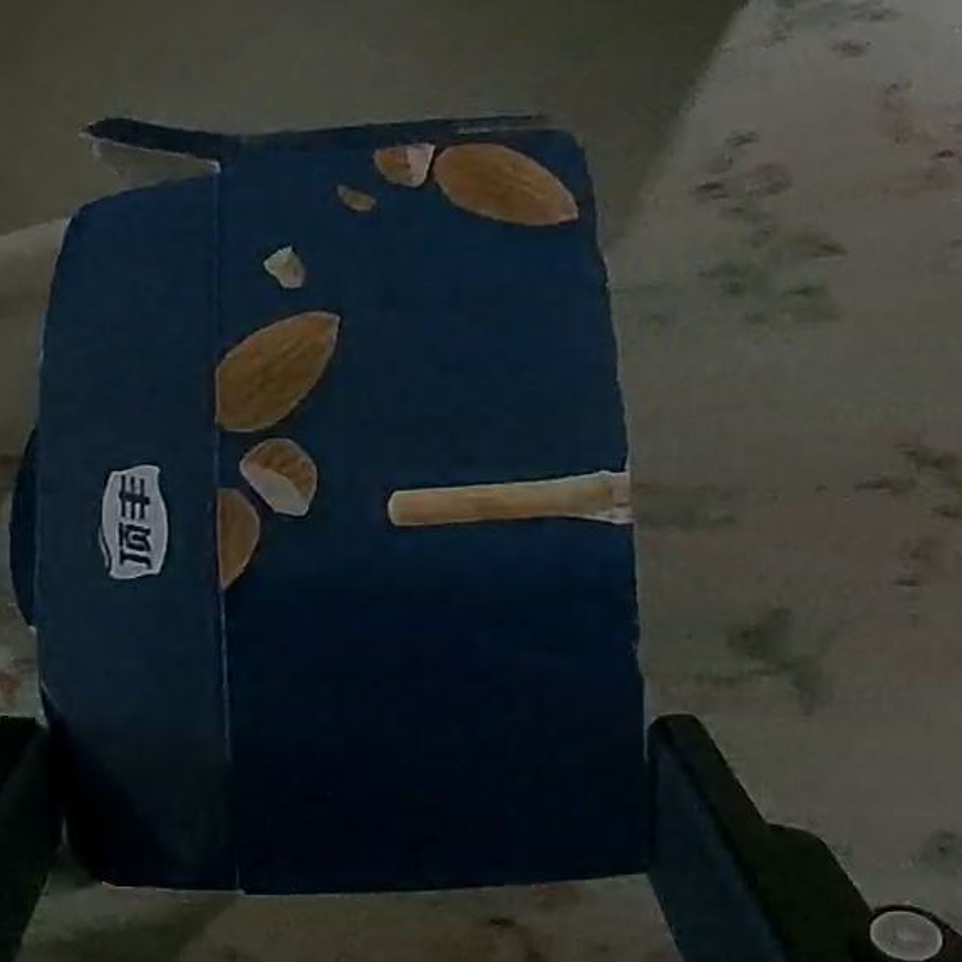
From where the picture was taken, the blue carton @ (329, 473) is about 11.4 centimeters away.
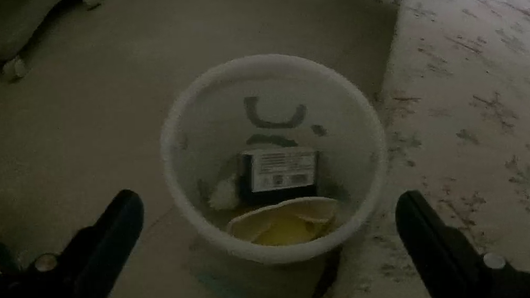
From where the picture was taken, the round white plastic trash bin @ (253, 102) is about 34.9 centimeters away.
